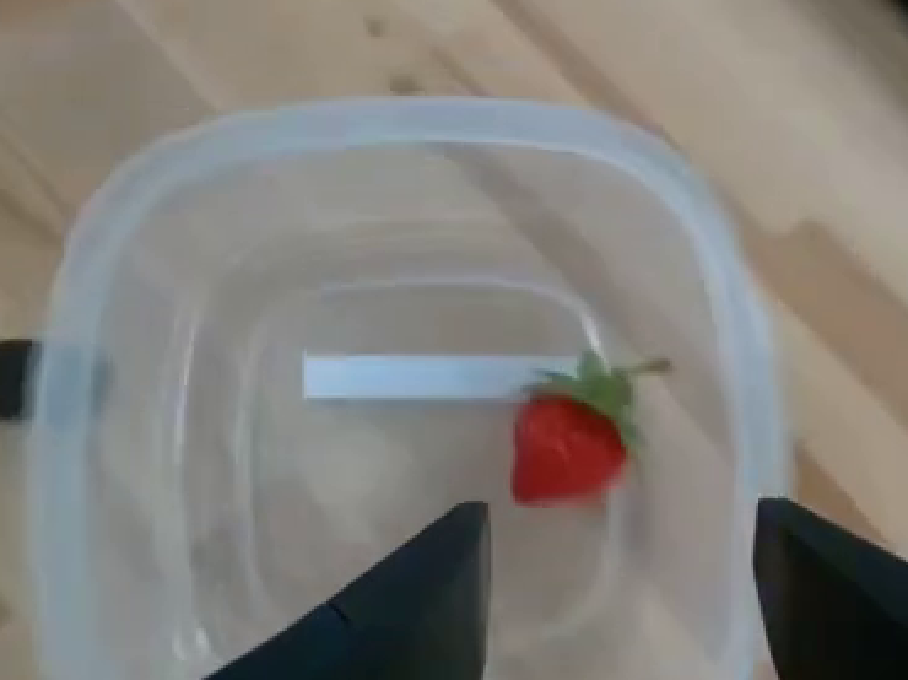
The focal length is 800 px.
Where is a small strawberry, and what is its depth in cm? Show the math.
Pixel: (573, 423)
Opposite edges: (526, 404), (629, 448)
Span in pixels = √((629 − 526)² + (448 − 404)²) = 112 px
Actual span ≈ 2.9 cm
Distance from the camera = focal length × actual span ÷ span in pixels = 800 × 2.9 ÷ 112 = 20.7 cm
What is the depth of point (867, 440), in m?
0.24
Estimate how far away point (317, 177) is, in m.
0.24
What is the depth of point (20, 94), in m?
0.24
